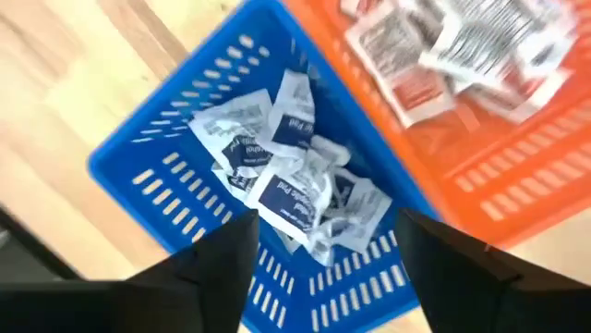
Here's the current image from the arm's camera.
Across and up/down, how far is the orange basket @ <517, 139> from where the TCP is pointing? Answer: Right by 11.1cm, then up by 1.3cm
how much to nudge the hand left or right for the blue basket @ <185, 185> Answer: Left by 7.5cm
Along the gripper's pointing direction, how far is the fingertip plane from the blue basket @ <185, 185>? Answer: 6.3cm
